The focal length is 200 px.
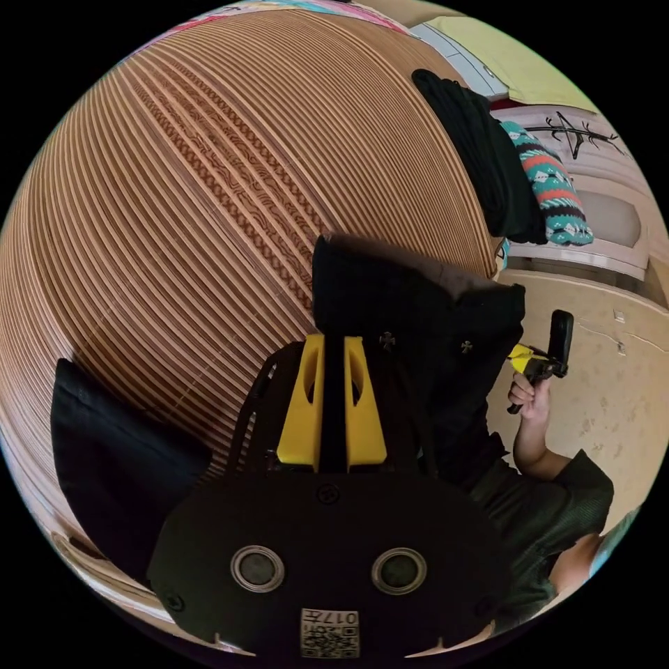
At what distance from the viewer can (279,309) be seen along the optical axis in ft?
0.461

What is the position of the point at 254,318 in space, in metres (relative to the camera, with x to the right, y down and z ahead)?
(-0.059, -0.017, 0.132)

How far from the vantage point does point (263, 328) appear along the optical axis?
0.452 feet

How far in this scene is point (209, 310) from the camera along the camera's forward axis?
0.114 metres

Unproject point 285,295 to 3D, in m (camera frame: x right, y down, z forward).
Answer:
(-0.039, -0.035, 0.141)

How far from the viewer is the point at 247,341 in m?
0.132

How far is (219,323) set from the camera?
11.9 cm

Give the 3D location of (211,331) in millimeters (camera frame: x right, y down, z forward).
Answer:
(-85, -7, 116)

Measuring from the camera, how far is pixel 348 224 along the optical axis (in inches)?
6.00

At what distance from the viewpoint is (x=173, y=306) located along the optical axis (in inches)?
3.98

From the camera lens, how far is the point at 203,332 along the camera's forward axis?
0.375ft

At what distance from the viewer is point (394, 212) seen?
17.7 cm
